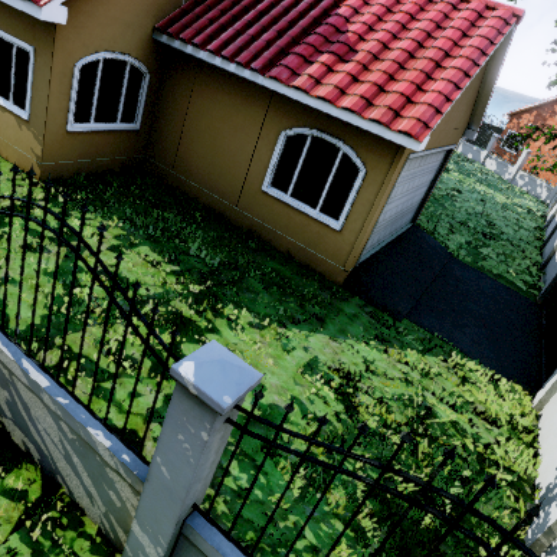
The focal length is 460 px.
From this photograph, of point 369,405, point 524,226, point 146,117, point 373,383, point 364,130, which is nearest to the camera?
point 369,405

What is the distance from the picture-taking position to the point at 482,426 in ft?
24.7

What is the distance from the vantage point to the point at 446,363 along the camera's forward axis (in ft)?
28.6

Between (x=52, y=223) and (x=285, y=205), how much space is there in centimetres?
464

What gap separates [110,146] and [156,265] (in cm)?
414

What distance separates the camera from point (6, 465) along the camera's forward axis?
430 centimetres

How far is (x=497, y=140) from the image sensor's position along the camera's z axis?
33.3 meters

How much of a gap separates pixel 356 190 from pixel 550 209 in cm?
2113

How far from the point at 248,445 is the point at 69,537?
2.11 metres

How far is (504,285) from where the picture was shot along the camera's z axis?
44.4 feet

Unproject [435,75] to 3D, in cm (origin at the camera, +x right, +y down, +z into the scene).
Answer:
(290, -378, 852)

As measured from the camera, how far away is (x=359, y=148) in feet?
28.9

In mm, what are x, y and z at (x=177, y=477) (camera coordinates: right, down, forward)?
(-689, 1345, 3166)

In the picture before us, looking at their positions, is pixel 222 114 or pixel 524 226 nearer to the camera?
pixel 222 114

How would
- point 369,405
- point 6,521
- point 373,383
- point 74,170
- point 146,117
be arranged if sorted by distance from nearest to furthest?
point 6,521 → point 369,405 → point 373,383 → point 74,170 → point 146,117

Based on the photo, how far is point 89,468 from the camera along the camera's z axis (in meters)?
3.95

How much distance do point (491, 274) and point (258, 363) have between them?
9887 mm

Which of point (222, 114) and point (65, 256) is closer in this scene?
point (65, 256)

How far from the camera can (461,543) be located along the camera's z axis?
5486 millimetres

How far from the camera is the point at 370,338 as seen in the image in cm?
849

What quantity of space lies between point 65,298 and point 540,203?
1142 inches

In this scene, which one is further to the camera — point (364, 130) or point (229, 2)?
point (229, 2)

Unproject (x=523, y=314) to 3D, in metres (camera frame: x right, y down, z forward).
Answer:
(6.29, 0.90, 12.22)
